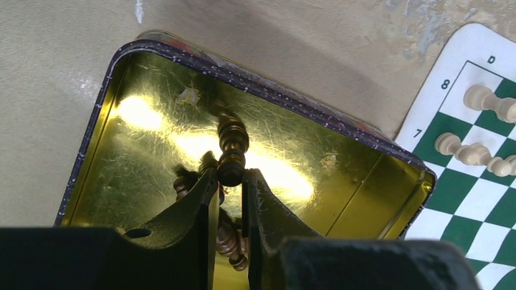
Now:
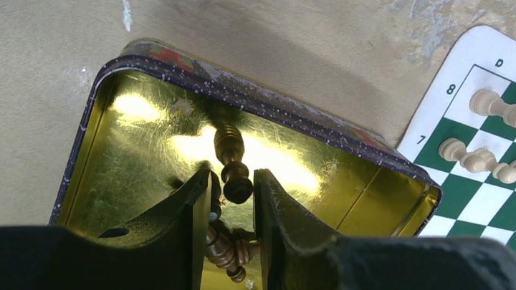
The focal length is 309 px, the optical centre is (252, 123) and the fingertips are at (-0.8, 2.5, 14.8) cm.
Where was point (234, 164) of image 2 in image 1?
[232, 151]
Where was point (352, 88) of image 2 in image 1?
[351, 81]
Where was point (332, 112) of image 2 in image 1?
[331, 104]
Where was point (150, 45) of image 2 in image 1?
[161, 35]
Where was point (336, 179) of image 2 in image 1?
[335, 170]
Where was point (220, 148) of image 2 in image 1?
[223, 139]
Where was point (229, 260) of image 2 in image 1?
[231, 248]
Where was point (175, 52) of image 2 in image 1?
[184, 43]
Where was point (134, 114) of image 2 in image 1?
[143, 102]
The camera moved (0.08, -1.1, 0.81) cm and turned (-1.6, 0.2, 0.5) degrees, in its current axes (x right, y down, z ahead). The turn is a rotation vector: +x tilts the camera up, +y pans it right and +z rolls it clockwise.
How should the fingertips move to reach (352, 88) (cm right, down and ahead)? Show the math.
Same point in image 1: (351, 81)
Lens distortion: small
With the camera's turn undone = (351, 81) rotated by (1.6, -0.2, -0.5) degrees = (350, 71)
Disparity in y = 71 - 88 = -17 px
Pixels from centre = 71 - 123 = -52 px
Depth = (focal length · move down - pixels from centre · move ahead) / disparity = (309 · (-1.1) - (-52) · 0.81) / (-17) = (-339.9 - (-42.12)) / (-17) = -297.78 / (-17) = 17.5 cm
Right of the camera = (x - centre x) · depth / focal length = (352 - 252) · 17.5 / 309 = 5.7 cm
Down from the camera = (y - centre y) · depth / focal length = (88 - 123) · 17.5 / 309 = -2.0 cm
From the fingertips = (right, down, depth) - fingertips = (5.7, -2.0, 17.5) - (-0.8, 2.5, 14.8) = (6.5, -4.5, 2.7) cm
If I closed now, would that point be between the fingertips? no
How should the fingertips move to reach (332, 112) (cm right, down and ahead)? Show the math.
Same point in image 1: (331, 104)
Lens distortion: small
With the camera's turn undone = (331, 104) rotated by (1.6, -0.2, -0.5) degrees = (330, 95)
Disparity in y = 95 - 112 = -17 px
Pixels from centre = 95 - 123 = -28 px
Depth = (focal length · move down - pixels from centre · move ahead) / disparity = (309 · (-1.1) - (-28) · 0.81) / (-17) = (-339.9 - (-22.68)) / (-17) = -317.22 / (-17) = 18.7 cm
Right of the camera = (x - centre x) · depth / focal length = (332 - 252) · 18.7 / 309 = 4.8 cm
Down from the camera = (y - centre y) · depth / focal length = (112 - 123) · 18.7 / 309 = -0.7 cm
From the fingertips = (right, down, depth) - fingertips = (4.8, -0.7, 18.7) - (-0.8, 2.5, 14.8) = (5.6, -3.2, 3.9) cm
If I closed now, would that point be between the fingertips? no
